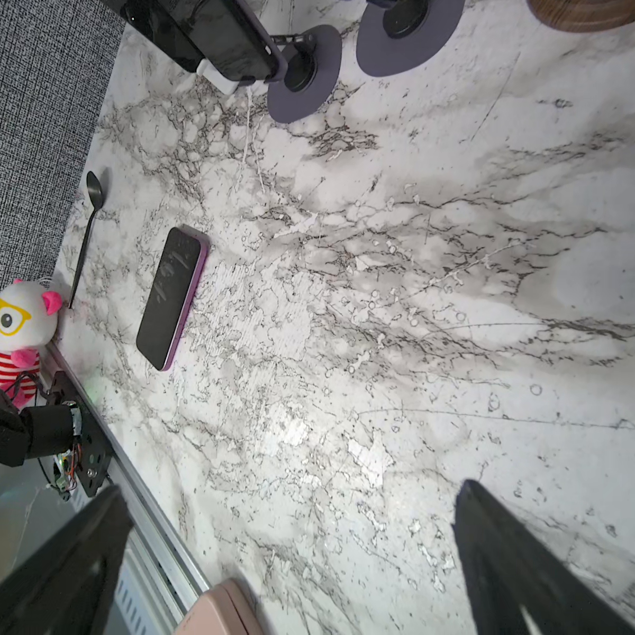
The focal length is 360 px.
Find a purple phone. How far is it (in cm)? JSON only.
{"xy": [184, 254], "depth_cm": 39.0}
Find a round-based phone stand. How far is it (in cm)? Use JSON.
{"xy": [407, 29], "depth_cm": 26.6}
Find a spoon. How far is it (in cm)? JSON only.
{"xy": [96, 197], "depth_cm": 55.0}
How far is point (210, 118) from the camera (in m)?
0.412
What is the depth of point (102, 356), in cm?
49.6
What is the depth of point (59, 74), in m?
0.611
